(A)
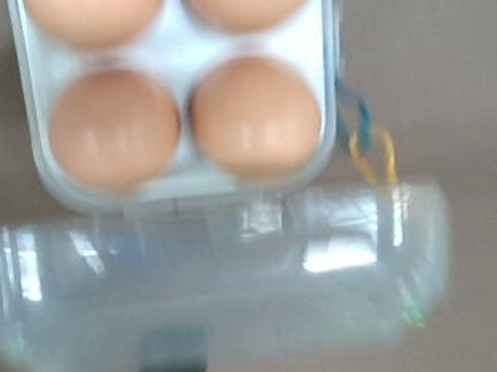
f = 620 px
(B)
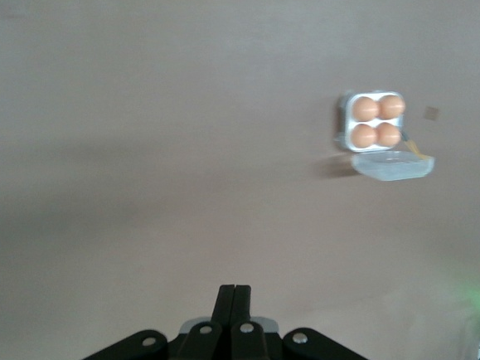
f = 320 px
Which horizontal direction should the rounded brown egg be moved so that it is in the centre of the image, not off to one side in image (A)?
right
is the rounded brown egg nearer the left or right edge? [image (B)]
right
